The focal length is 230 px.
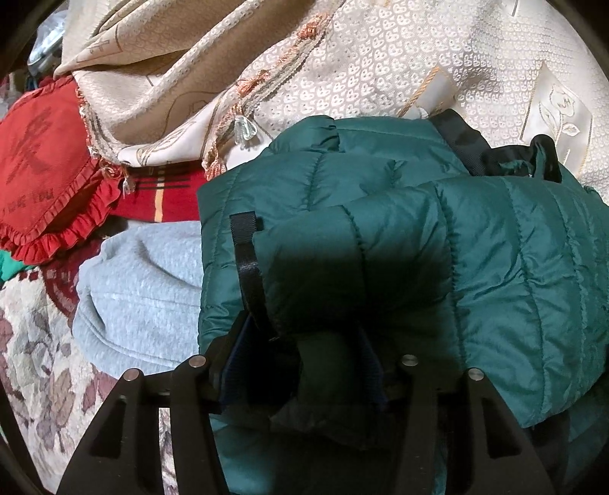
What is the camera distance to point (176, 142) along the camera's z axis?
18.7 centimetres

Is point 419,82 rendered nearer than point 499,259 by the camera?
No

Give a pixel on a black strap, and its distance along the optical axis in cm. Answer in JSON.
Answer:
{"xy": [247, 262], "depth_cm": 9.5}

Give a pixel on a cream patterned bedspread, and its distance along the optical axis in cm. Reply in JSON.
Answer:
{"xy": [381, 69], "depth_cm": 13.9}

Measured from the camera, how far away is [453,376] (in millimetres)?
61

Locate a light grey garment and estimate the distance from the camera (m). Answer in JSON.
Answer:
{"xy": [141, 297], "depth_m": 0.149}

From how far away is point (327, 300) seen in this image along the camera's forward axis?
9.1 cm

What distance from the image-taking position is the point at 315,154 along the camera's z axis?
0.133 meters

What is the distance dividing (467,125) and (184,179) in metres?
0.289

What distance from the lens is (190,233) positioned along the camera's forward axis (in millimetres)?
205

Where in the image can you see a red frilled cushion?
[45, 171]

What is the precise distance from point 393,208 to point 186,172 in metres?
0.240

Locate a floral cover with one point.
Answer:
(42, 361)

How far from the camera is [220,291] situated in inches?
4.45

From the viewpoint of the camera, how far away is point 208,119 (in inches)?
7.17

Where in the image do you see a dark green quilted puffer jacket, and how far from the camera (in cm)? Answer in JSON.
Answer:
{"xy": [399, 243], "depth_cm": 8.7}

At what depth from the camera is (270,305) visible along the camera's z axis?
93 mm

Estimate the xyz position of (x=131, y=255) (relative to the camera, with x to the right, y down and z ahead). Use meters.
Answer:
(-0.155, 0.000, 0.168)

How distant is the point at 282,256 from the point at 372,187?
5.9cm

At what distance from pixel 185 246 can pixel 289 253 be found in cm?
13.9

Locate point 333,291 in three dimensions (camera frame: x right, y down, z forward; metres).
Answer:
(0.011, 0.014, 0.090)

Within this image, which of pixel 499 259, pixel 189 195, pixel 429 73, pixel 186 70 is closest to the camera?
pixel 499 259

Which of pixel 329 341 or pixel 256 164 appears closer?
pixel 329 341
